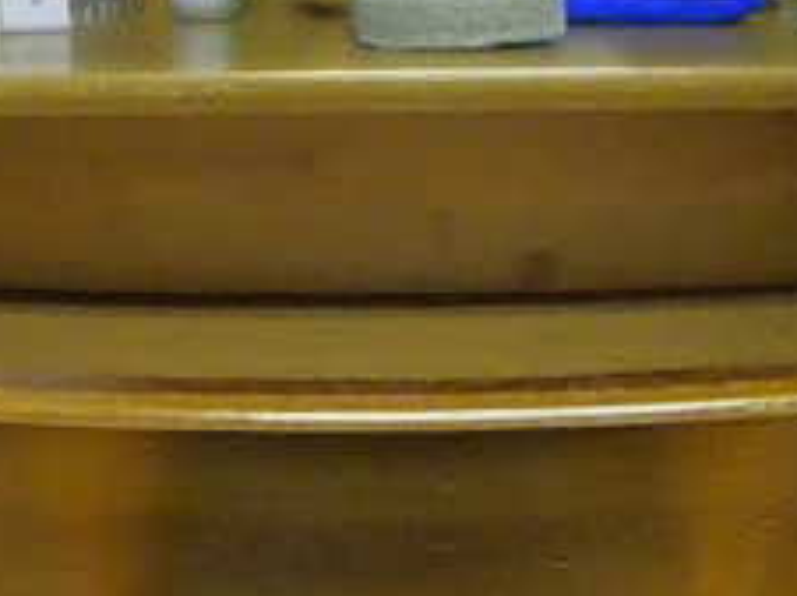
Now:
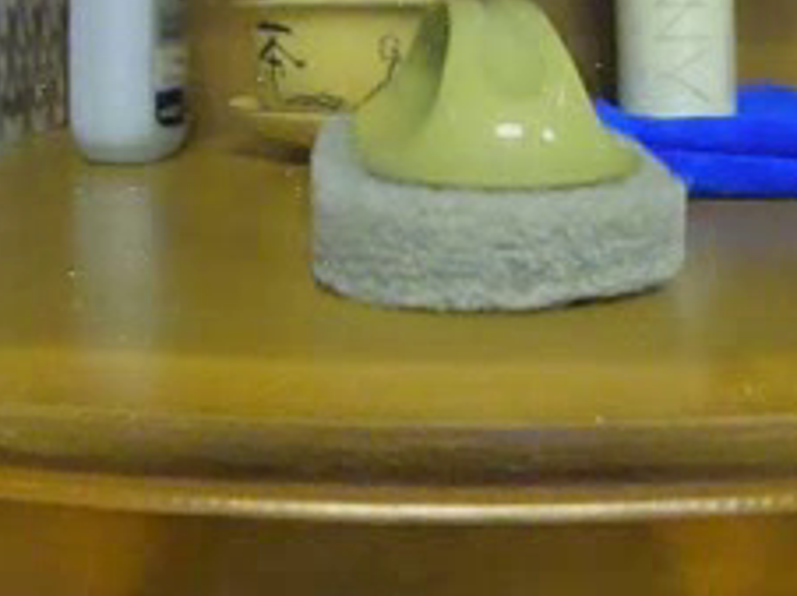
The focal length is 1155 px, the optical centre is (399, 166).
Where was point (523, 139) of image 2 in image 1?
out of view
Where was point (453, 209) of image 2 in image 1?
out of view
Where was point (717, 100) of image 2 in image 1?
out of view
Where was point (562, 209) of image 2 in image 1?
out of view
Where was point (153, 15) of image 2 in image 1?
out of view
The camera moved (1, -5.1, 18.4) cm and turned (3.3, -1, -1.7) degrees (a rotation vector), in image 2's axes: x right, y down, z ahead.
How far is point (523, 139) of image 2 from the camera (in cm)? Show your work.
In image 1: out of view, so can't triangulate
Depth ≈ 21.8 cm
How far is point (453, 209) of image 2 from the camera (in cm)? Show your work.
In image 1: out of view, so can't triangulate
Depth ≈ 20.9 cm
